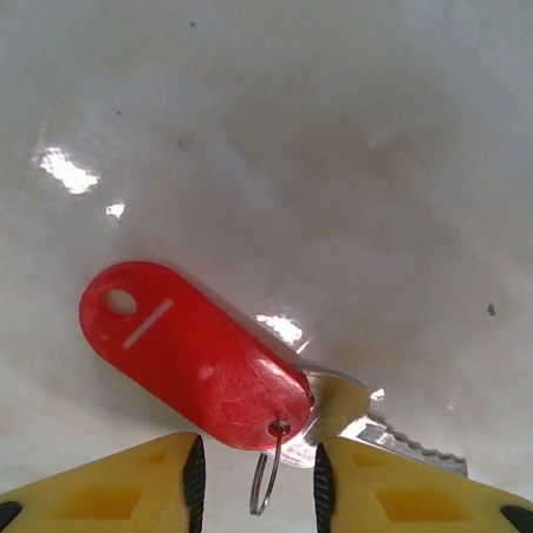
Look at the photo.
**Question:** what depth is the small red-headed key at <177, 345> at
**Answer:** Around 8.4 centimetres

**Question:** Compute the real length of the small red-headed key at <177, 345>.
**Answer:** Around 4.9 centimetres

